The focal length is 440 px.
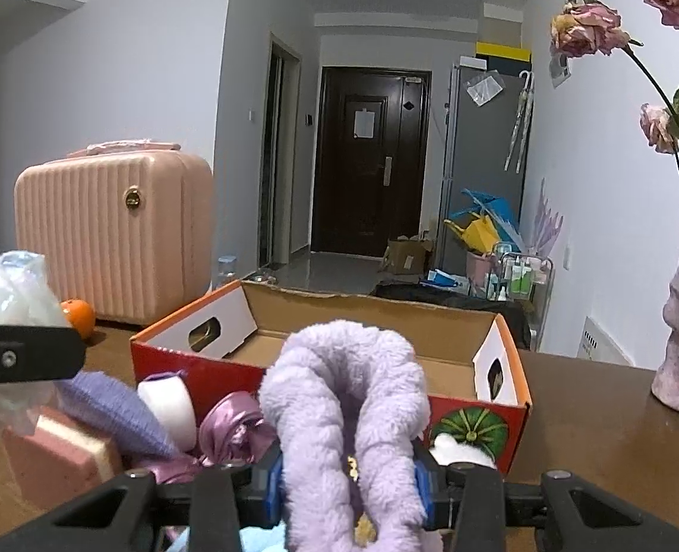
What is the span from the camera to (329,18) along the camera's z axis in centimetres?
415.9

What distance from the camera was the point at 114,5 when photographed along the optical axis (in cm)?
259.0

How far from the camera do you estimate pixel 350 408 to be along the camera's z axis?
0.450 feet

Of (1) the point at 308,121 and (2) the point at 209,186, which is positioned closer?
(2) the point at 209,186

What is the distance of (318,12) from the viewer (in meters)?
4.161

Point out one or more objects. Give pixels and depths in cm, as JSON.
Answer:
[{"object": "brown table", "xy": [614, 446], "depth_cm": 34.7}, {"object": "box", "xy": [268, 313], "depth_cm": 56.4}, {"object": "pink sponge block", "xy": [57, 455], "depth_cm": 20.2}]

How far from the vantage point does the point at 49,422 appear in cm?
22.1

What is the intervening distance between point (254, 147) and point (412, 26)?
224.5 centimetres

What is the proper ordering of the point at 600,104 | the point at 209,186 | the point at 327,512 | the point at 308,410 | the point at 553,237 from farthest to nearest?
1. the point at 553,237
2. the point at 600,104
3. the point at 209,186
4. the point at 308,410
5. the point at 327,512

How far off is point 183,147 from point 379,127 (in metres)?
2.475

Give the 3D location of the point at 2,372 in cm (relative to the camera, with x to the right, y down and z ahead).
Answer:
(-10.0, 2.4, 10.1)

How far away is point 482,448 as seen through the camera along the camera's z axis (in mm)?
294

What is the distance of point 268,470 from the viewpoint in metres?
0.098

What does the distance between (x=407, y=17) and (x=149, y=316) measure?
14.902 feet

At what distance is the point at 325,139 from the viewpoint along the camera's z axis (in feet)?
15.587

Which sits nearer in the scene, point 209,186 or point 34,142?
point 209,186

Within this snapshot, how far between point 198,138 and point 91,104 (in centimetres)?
103.9

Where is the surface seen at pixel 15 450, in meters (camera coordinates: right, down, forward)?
(-0.216, 0.105, 0.217)
